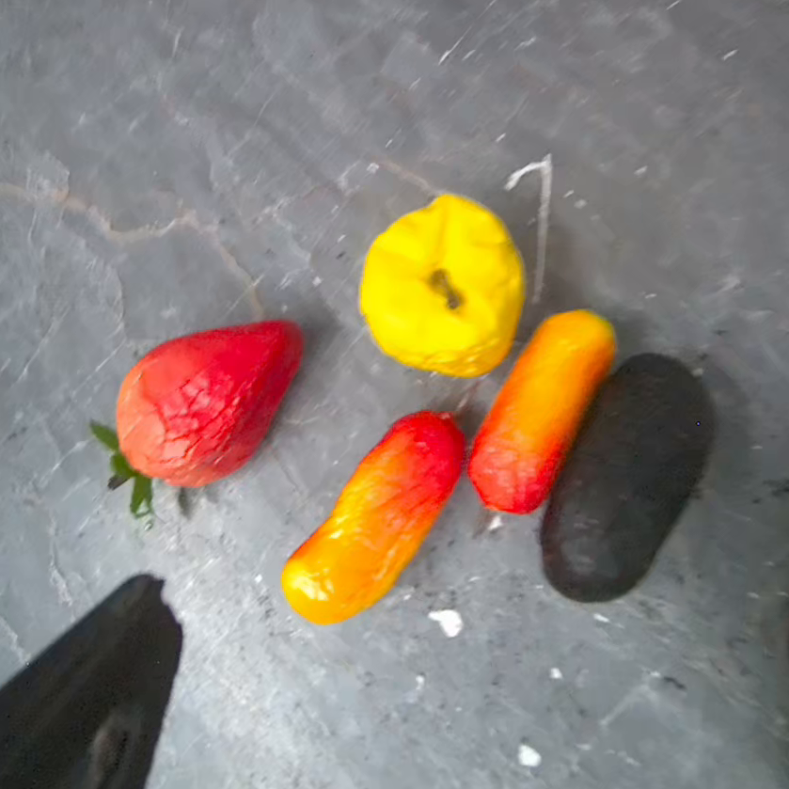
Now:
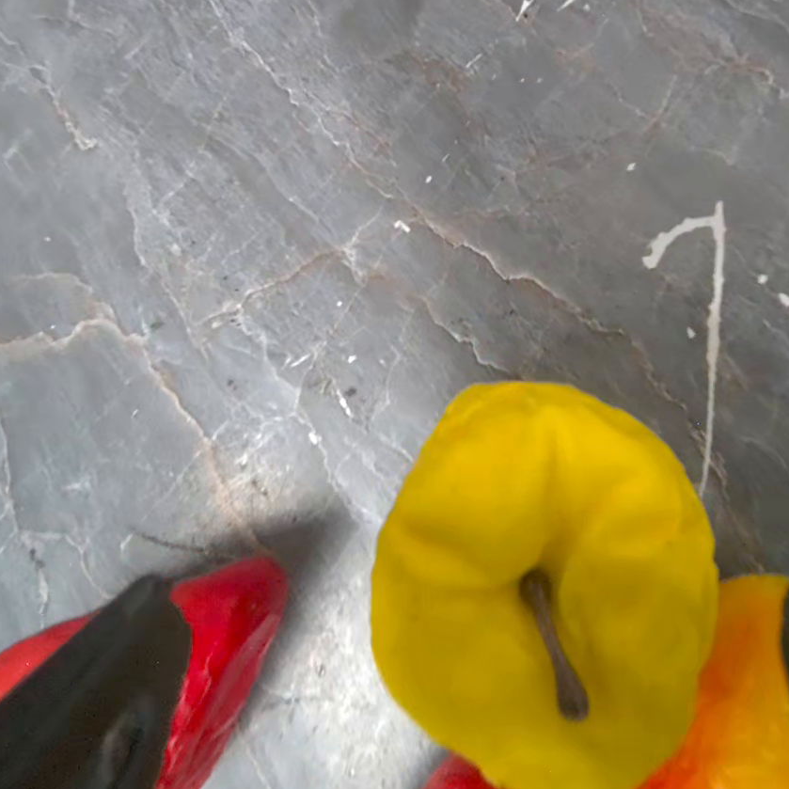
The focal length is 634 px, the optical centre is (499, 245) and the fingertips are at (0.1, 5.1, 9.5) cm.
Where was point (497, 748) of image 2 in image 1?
[421, 326]
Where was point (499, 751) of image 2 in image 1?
[422, 328]
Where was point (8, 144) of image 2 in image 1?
[131, 121]
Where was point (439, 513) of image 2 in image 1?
[394, 247]
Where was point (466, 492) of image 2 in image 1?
[406, 238]
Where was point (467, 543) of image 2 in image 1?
[408, 258]
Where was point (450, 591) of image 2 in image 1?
[400, 277]
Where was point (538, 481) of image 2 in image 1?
[441, 232]
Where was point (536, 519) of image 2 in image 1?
[439, 249]
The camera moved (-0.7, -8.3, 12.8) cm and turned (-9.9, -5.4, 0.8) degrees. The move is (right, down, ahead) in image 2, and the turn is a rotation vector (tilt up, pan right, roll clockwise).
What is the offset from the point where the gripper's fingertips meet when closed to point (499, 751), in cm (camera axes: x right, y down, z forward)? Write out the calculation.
Match in image 1: (422, 328)
Lens distortion: small
Without the rotation = (422, 328) rotated by (9.9, 5.4, -0.8) degrees = (483, 218)
Shift in y = 218 - 751 = -533 px
Pixels from centre = 218 - 245 = -27 px
Depth = (focal length × move down - pixels from centre × move ahead) / shift = (634 × (-8.3) - (-27) × 12.8) / (-533) = (-5262.2 - (-345.6)) / (-533) = -4916.6 / (-533) = 9.2 cm
Right of the camera ≈ 0.0 cm
Down from the camera ≈ 6.9 cm
From the fingertips = (right, down, depth) - fingertips = (0.0, 6.9, 9.2) - (0.1, 5.1, 9.5) = (-0.1, 1.8, -0.3) cm
If I closed now, would that point be between the fingertips? maybe
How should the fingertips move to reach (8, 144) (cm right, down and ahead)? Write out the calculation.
Match in image 1: (131, 121)
Lens distortion: small
Without the rotation = (131, 121) rotated by (9.9, 5.4, -0.8) degrees = (189, 16)
Shift in x = 189 - 8 = 181 px
Pixels from centre = 189 - 499 = -310 px
Depth = (focal length × move right - pixels from centre × move ahead) / shift = (634 × (-0.7) - (-310) × 12.8) / 181 = (-443.8 - (-3968)) / 181 = 3524.2 / 181 = 19.5 cm
Right of the camera ≈ -15.1 cm
Down from the camera ≈ -2.9 cm
From the fingertips = (right, down, depth) - fingertips = (-15.1, -2.9, 19.5) - (0.1, 5.1, 9.5) = (-15.2, -8.0, 10.0) cm
If I closed now, would that point be between the fingertips? no
